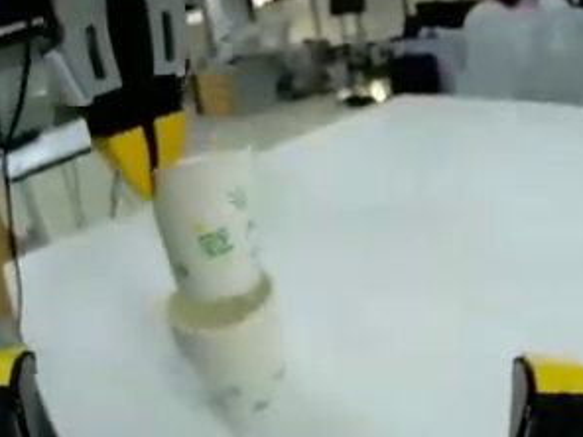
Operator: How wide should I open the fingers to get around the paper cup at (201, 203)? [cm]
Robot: 5.4 centimeters
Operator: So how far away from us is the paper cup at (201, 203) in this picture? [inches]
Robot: 8.9 inches
